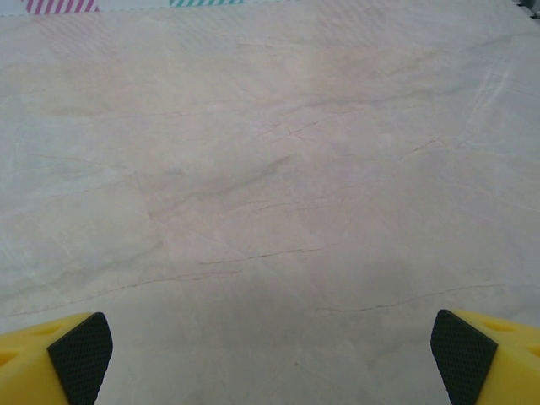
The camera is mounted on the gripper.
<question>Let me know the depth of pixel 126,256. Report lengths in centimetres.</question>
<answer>approx. 17.8 centimetres</answer>
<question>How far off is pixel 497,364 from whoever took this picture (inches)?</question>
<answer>approx. 2.7 inches</answer>
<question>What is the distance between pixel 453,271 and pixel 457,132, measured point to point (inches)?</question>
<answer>approx. 4.3 inches</answer>
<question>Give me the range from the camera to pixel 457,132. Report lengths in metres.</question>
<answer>approx. 0.226 metres</answer>
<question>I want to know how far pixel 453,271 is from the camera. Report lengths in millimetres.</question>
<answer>approx. 164 millimetres</answer>
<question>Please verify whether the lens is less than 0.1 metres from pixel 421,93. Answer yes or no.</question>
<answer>no</answer>
